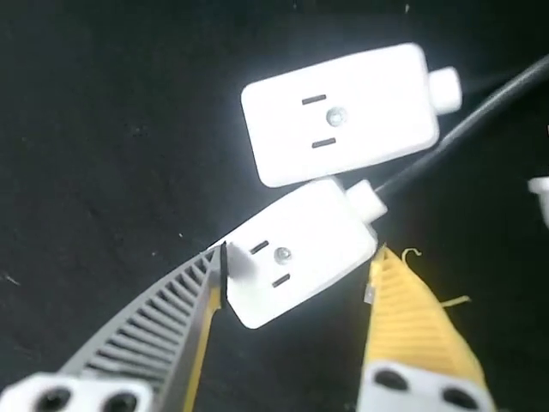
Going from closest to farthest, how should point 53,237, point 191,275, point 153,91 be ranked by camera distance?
point 191,275
point 153,91
point 53,237

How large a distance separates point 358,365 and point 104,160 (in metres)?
0.121

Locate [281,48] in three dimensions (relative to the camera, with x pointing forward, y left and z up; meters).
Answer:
(0.127, -0.006, 0.049)

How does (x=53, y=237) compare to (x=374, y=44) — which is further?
(x=53, y=237)

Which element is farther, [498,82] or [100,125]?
[100,125]

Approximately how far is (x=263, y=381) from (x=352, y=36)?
0.422 ft

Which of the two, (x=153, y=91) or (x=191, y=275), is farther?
(x=153, y=91)

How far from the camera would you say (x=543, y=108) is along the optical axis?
4.50 inches

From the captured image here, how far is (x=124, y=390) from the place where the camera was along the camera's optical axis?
7.0cm

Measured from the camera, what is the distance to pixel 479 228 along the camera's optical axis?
0.413ft

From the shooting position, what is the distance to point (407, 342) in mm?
87

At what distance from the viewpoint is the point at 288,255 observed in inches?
4.98

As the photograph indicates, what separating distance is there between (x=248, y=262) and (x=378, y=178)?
52 millimetres

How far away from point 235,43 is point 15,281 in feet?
0.451

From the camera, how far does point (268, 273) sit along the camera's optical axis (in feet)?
0.418

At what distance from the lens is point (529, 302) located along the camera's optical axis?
0.127 m

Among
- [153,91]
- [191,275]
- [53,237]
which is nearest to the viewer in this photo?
[191,275]

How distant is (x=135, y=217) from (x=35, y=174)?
0.046 meters

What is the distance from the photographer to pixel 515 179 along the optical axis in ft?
0.395

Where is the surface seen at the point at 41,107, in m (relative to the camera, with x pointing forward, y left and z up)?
(0.150, 0.085, 0.035)

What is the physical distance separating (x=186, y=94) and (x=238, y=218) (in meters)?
0.047

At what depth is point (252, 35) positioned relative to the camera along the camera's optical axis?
0.418 ft

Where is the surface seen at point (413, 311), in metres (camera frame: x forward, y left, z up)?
(0.096, -0.037, -0.027)
